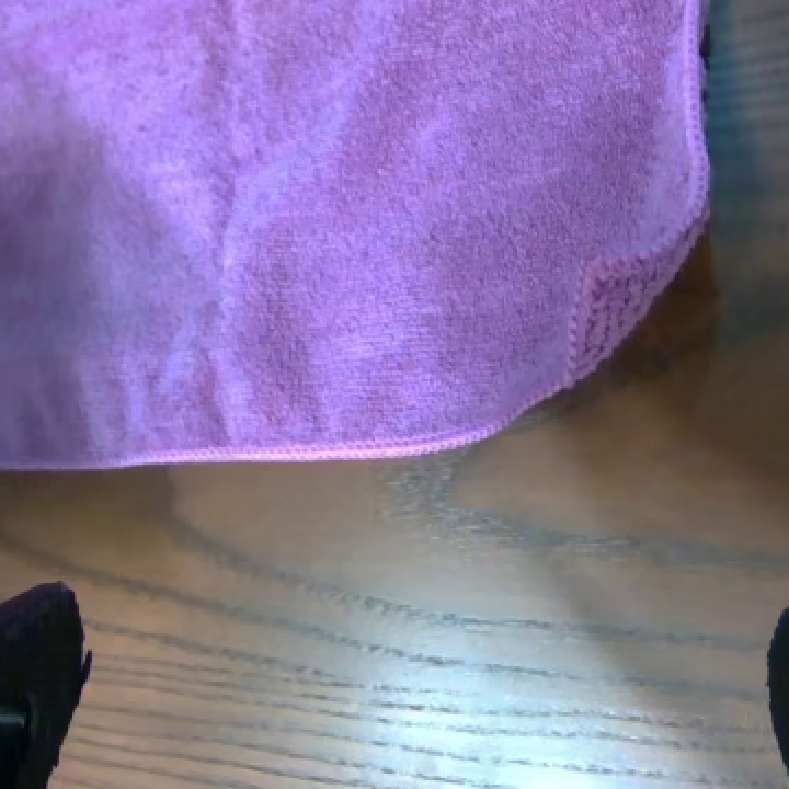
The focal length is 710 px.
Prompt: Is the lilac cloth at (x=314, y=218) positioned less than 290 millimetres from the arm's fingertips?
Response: Yep.

